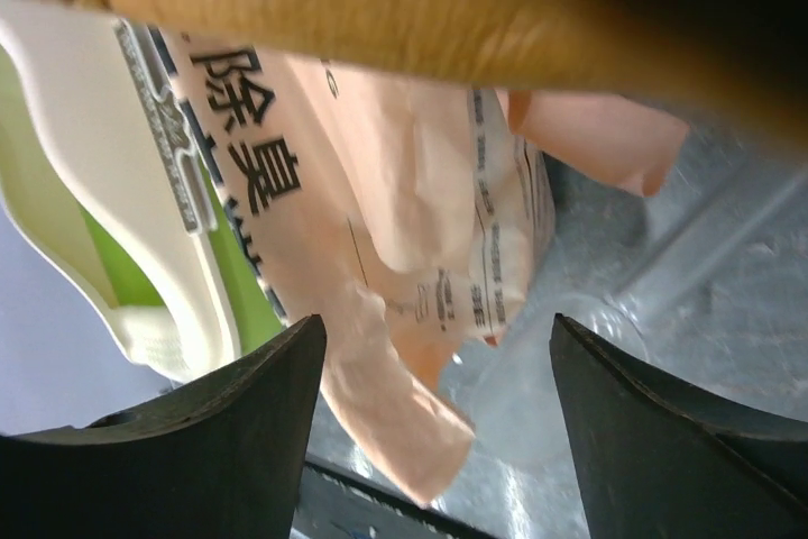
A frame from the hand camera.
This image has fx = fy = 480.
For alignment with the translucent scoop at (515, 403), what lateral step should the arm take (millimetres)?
51 millimetres right
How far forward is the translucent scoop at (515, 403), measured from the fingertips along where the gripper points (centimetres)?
about 5.2 centimetres
